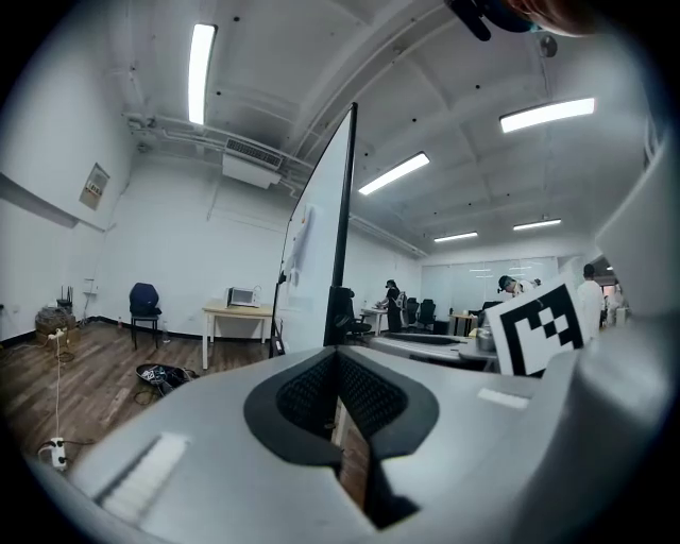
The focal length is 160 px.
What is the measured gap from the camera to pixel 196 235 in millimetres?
2030

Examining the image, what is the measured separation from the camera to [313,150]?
2463 mm

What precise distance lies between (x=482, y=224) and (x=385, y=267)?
3426 mm

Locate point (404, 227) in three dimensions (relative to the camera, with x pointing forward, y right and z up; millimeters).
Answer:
(4950, 2158, 1361)

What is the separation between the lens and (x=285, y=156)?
206.7cm

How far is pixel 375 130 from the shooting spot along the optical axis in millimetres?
1995

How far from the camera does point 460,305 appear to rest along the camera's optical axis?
400.7cm

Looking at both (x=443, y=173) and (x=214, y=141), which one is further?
(x=443, y=173)

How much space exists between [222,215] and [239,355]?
2.222 meters

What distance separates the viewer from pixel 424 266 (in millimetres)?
5252

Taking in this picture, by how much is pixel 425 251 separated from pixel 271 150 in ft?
17.755

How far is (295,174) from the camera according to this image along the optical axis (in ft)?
8.230

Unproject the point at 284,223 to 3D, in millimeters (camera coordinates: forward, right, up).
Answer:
(2905, -1030, 871)

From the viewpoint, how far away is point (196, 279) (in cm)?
201.6

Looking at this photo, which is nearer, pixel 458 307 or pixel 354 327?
pixel 354 327

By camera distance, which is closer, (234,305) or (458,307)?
(234,305)

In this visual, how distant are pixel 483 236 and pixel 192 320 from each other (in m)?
7.167
